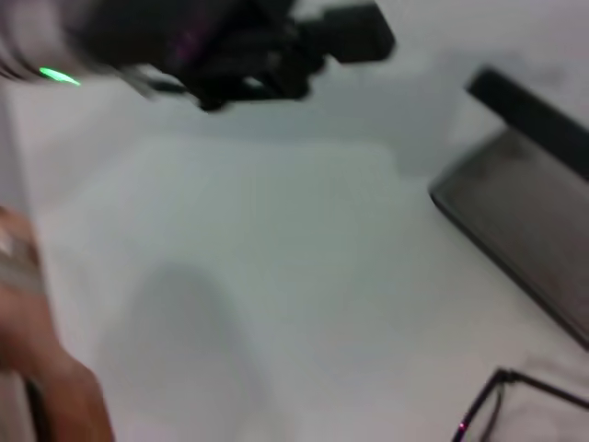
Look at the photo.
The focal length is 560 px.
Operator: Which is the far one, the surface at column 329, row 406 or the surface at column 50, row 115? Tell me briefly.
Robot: The surface at column 50, row 115, by depth.
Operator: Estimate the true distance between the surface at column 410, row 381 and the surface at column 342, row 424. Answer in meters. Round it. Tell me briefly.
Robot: Around 0.04 m.
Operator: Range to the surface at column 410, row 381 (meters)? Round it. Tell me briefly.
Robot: 0.31 m from the camera.
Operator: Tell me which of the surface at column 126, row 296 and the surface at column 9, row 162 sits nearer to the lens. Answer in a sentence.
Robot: I'd say the surface at column 126, row 296.
